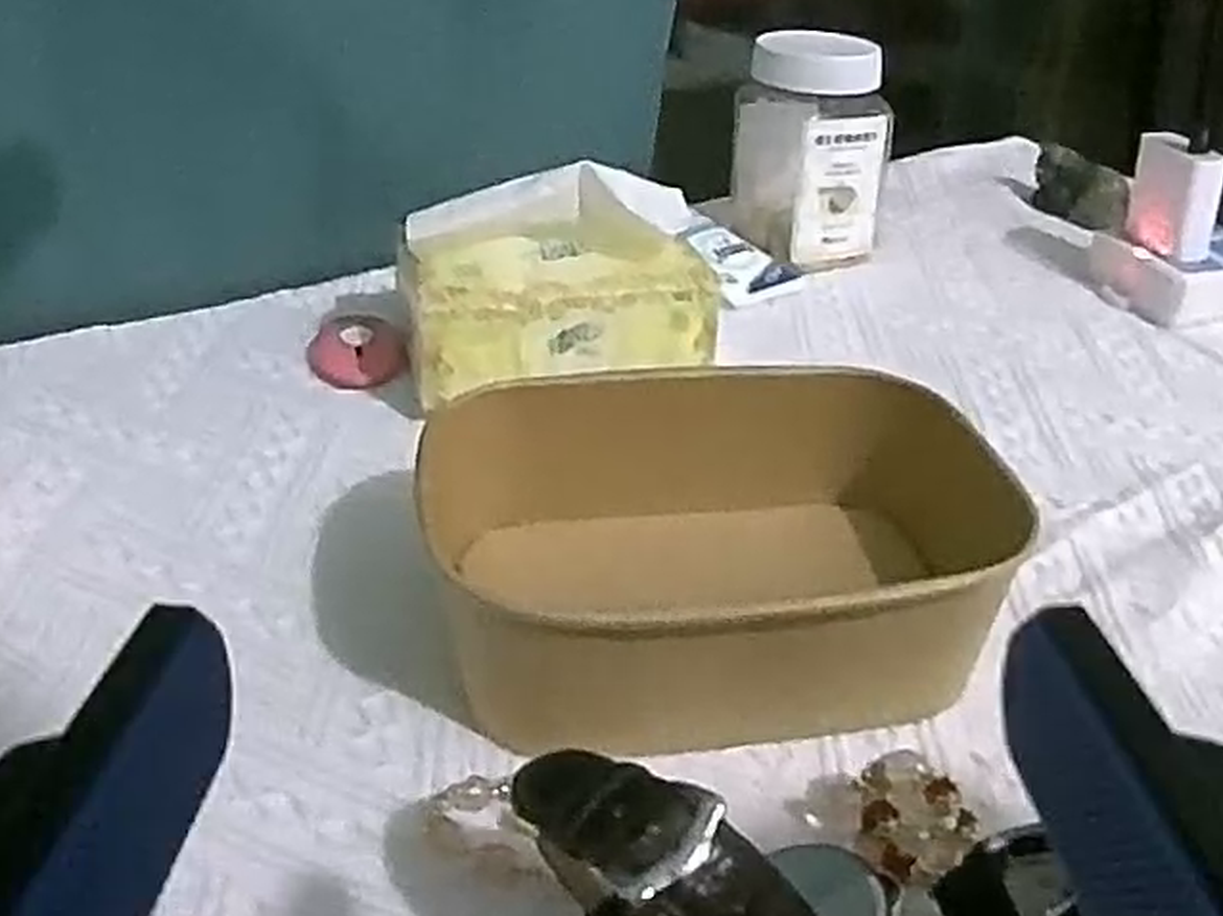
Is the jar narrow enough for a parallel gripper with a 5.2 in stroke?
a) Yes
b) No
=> a) Yes
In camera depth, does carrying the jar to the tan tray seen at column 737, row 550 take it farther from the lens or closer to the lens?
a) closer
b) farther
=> a) closer
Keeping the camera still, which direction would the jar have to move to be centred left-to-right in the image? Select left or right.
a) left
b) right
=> a) left
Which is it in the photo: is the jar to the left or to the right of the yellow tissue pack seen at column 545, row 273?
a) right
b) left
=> a) right
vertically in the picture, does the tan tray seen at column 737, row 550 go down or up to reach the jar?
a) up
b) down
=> a) up
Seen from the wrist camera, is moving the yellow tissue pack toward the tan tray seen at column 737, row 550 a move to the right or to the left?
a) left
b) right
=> b) right
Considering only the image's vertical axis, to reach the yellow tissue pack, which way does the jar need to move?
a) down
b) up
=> a) down
